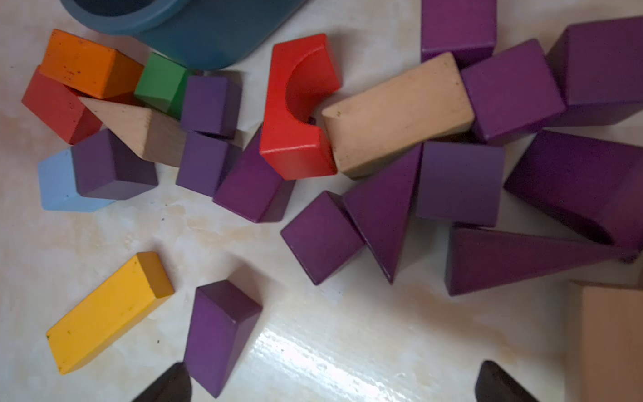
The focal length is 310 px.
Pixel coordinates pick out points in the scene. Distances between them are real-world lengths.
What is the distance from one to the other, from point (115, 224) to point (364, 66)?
7.43 inches

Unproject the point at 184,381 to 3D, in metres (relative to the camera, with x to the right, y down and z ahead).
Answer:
(-0.043, 0.053, 0.096)

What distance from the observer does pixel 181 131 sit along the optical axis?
192 mm

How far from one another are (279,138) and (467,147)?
77 millimetres

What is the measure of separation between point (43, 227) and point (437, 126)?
0.919 feet

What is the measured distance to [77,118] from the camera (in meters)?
0.209

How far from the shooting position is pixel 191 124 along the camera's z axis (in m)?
0.180

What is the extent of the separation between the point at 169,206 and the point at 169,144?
38 millimetres

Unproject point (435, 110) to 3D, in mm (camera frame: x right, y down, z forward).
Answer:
(47, -34, 125)

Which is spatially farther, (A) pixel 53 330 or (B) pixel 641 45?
(A) pixel 53 330

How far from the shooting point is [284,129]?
0.438 ft

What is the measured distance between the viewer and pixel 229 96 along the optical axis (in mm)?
178

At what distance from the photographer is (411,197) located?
0.424ft

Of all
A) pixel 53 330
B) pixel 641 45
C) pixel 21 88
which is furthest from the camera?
pixel 21 88

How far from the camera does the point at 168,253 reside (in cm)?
19.6

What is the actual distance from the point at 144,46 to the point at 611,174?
10.48 inches

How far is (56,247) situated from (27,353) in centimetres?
7.6

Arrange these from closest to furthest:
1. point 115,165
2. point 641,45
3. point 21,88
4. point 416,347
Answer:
point 641,45
point 416,347
point 115,165
point 21,88

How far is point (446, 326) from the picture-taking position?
0.469 feet

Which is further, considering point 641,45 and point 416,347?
point 416,347

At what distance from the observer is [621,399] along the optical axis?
0.110m

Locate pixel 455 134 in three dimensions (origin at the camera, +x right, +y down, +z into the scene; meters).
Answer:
(0.059, -0.027, 0.132)

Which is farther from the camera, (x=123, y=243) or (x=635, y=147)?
(x=123, y=243)
